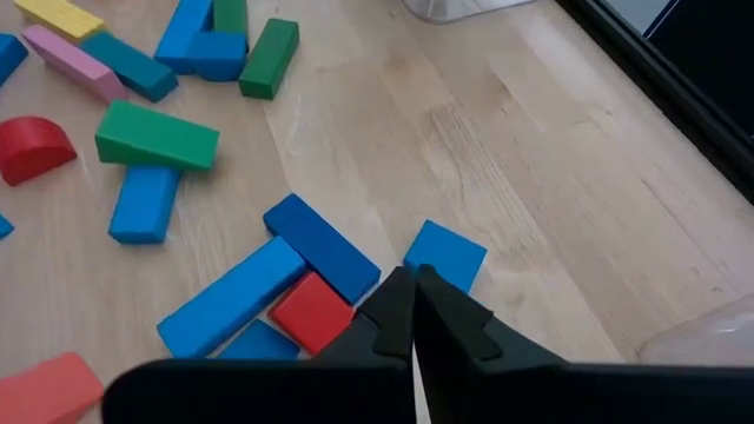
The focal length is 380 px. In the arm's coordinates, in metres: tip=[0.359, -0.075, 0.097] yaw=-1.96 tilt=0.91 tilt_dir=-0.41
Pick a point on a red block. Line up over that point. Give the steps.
Red block: at (312, 313)
Going straight down, the gripper lands at: (393, 356)
Gap right in the picture: about -0.041 m
Gap up in the picture: about 0.015 m
Picture right, in the arm's axes = (cos(yaw), sin(yaw)) = (cos(-1.96), sin(-1.96)) = (-0.379, -0.925)
Picture up, in the arm's axes = (-sin(yaw), cos(yaw)) = (0.925, -0.379)
Move = gap right * picture right + gap up * picture up = -0.041 * (-0.379, -0.925) + 0.015 * (0.925, -0.379) = (0.029, 0.032) m
Goal = tip + move = (0.359, -0.075) + (0.029, 0.032) = (0.388, -0.043) m
Length of the move = sqrt(0.029^2 + 0.032^2) = 0.043 m
Lined up already (within 0.02 m)? 0.043 >= 0.02, so no
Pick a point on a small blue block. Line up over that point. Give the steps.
Small blue block: at (443, 249)
Going straight down, the gripper lands at: (393, 356)
Gap right in the picture: about 0.027 m
Gap up in the picture: about 0.052 m
Picture right, in the arm's axes = (cos(yaw), sin(yaw)) = (cos(-1.96), sin(-1.96)) = (-0.379, -0.925)
Picture up, in the arm's axes = (-sin(yaw), cos(yaw)) = (0.925, -0.379)
Move = gap right * picture right + gap up * picture up = 0.027 * (-0.379, -0.925) + 0.052 * (0.925, -0.379) = (0.038, -0.045) m
Goal = tip + move = (0.359, -0.075) + (0.038, -0.045) = (0.397, -0.120) m
Length of the move = sqrt(0.038^2 + (-0.045)^2) = 0.059 m
Lined up already (within 0.02 m)? 0.059 >= 0.02, so no
